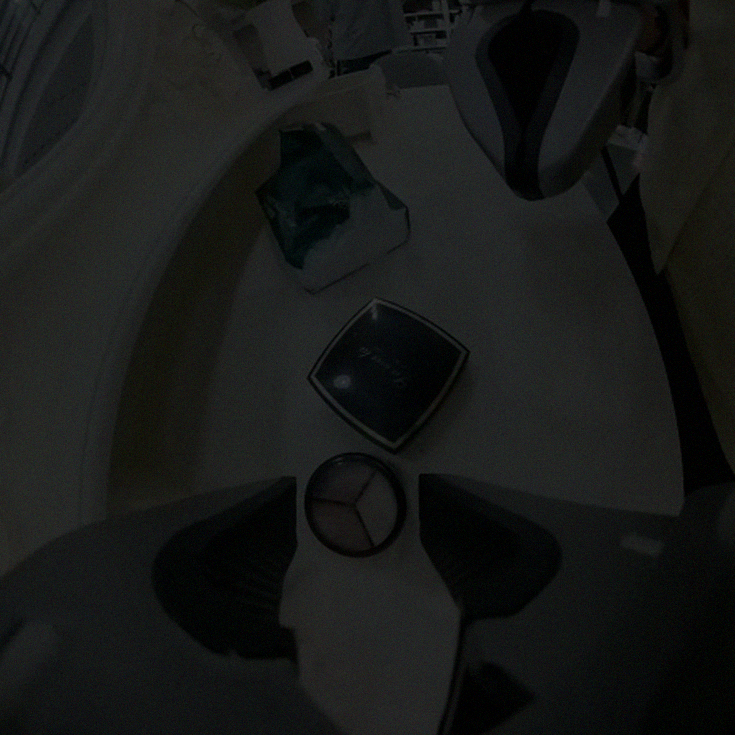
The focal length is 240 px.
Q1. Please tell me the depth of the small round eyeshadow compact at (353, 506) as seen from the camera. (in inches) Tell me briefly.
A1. About 3.9 inches.

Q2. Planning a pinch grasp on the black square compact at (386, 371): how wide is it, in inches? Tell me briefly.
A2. Somewhere near 2.5 inches.

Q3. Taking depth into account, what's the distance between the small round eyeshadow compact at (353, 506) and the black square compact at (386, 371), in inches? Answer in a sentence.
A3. I'd say 2.6 inches.

